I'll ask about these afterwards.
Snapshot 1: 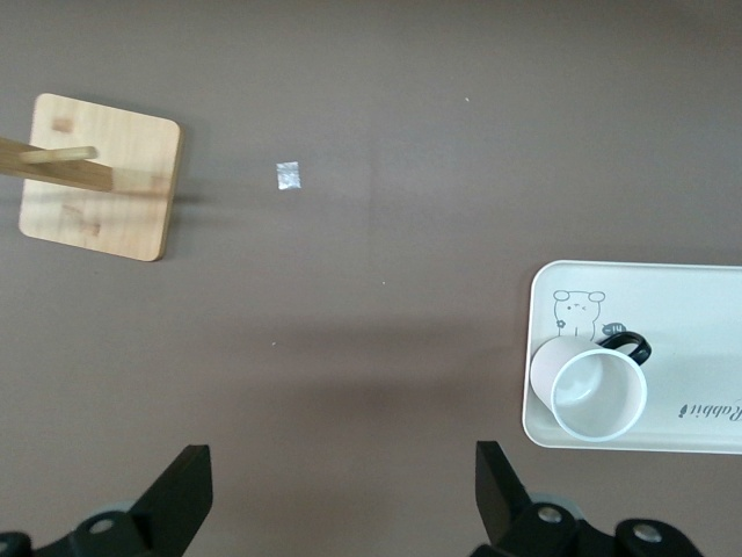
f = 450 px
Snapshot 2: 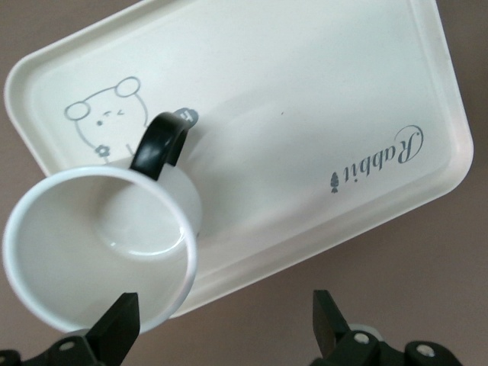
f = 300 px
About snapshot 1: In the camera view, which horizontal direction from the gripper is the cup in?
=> right
